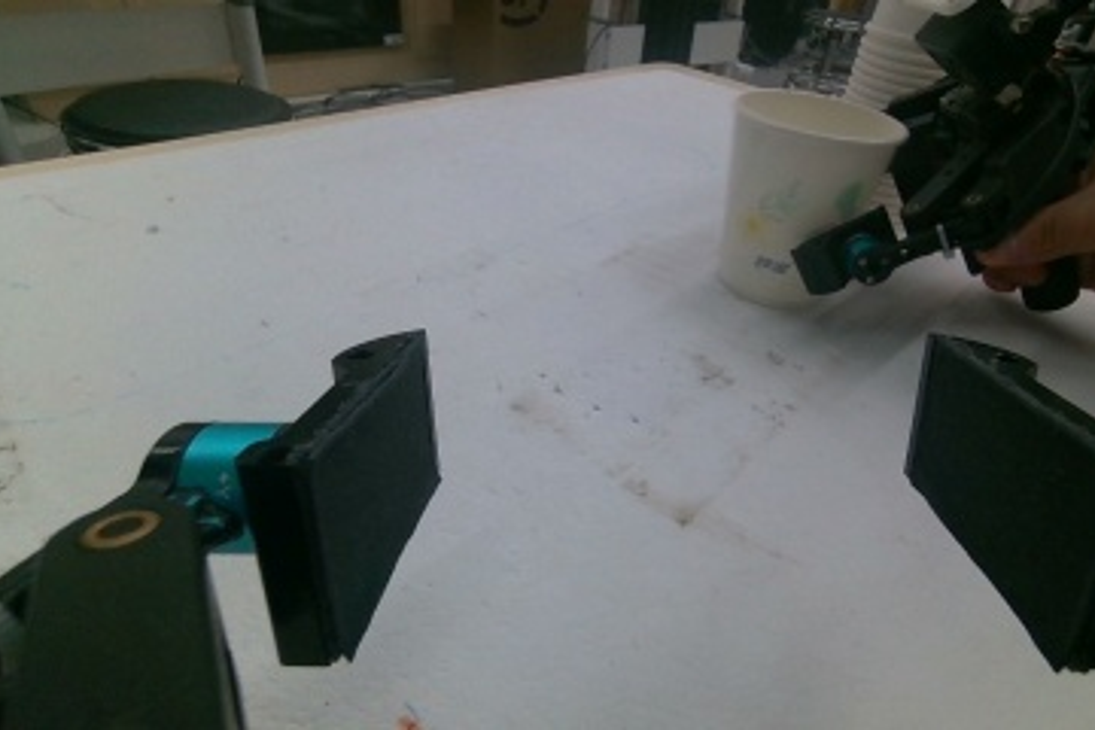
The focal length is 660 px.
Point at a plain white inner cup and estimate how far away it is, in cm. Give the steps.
Position in the image: (813, 114)
Opposite edges: (740, 100), (904, 133)
Span in the image = sqrt((904 - 740)^2 + (133 - 100)^2) = 167 px
Actual span ≈ 7.1 cm
Distance = focal length * actual span / span in the image = 660 * 7.1 / 167 = 28.1 cm
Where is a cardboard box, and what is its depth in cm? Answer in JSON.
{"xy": [518, 38], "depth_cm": 241.3}
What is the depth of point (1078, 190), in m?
0.263
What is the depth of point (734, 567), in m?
0.185
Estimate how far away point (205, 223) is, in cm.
31.0
